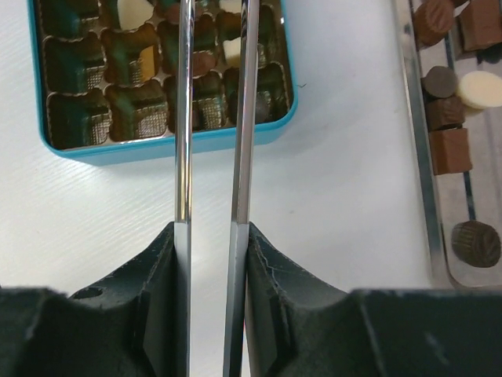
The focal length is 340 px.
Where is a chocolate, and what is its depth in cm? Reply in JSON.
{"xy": [476, 239], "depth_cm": 25.7}
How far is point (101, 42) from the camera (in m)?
0.250
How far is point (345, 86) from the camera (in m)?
0.282
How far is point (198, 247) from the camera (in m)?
0.284
